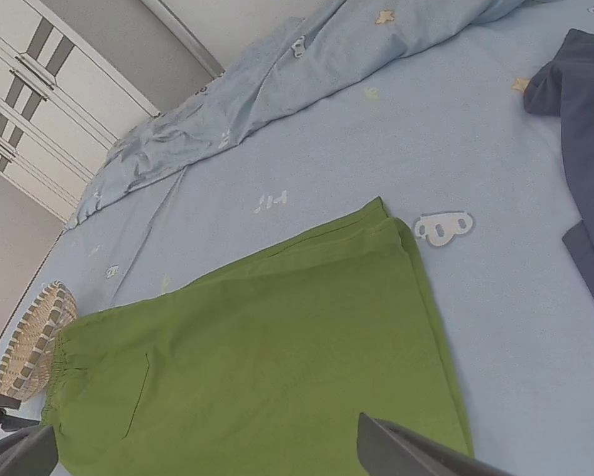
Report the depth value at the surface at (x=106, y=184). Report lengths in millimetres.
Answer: The estimated depth of the surface at (x=106, y=184) from the camera is 943 mm.
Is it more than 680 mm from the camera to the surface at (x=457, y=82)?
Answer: no
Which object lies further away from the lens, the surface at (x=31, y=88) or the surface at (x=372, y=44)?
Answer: Between the surface at (x=31, y=88) and the surface at (x=372, y=44), the greater distance from the camera belongs to the surface at (x=31, y=88).
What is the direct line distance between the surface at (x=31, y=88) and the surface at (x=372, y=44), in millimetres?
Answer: In the real scene, the surface at (x=31, y=88) and the surface at (x=372, y=44) are separated by 1599 mm, point to point.
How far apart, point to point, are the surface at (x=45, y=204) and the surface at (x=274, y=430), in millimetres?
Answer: A straight line from the surface at (x=45, y=204) to the surface at (x=274, y=430) would be 2617 mm long.
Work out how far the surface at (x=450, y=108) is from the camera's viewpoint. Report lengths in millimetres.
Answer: In this image, the depth of the surface at (x=450, y=108) is roughly 371 mm.
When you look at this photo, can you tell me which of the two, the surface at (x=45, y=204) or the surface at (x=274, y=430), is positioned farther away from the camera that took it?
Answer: Between the surface at (x=274, y=430) and the surface at (x=45, y=204), the one that lies farther from the camera is the surface at (x=45, y=204).
